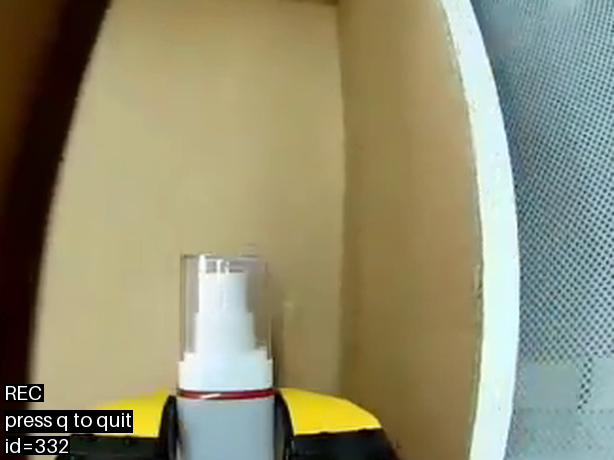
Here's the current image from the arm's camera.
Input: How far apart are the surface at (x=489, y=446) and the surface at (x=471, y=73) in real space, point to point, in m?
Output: 0.094 m.
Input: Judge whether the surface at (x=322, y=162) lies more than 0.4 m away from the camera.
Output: No.
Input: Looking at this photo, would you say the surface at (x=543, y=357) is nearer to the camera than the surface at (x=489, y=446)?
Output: No.
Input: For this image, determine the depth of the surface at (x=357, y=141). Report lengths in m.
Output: 0.168 m.
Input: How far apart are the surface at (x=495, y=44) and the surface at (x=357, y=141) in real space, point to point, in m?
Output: 0.187 m.
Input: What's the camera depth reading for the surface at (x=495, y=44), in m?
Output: 0.260 m.
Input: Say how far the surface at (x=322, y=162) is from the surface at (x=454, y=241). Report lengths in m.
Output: 0.093 m.
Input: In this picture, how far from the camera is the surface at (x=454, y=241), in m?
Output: 0.098 m.
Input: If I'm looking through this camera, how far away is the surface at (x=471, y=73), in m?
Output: 0.098 m.
